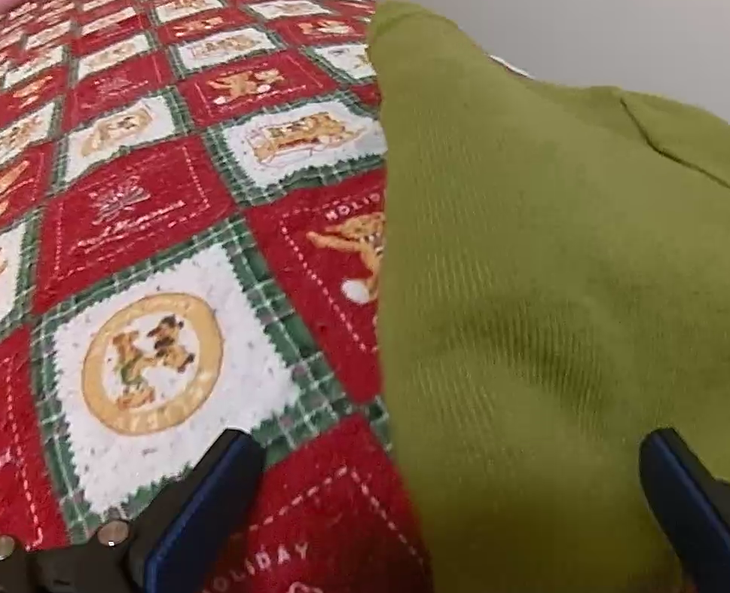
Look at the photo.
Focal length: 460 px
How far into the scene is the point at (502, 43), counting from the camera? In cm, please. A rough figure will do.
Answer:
That's 121 cm.
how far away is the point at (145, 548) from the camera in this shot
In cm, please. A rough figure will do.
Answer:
The camera is 6 cm from the point at (145, 548).
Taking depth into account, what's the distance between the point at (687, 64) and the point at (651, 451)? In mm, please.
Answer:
Approximately 1101 mm.
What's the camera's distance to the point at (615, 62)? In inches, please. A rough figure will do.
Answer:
36 in, roughly.
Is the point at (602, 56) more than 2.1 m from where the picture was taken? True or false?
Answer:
False.
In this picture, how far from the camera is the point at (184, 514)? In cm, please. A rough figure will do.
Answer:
It's about 7 cm away.
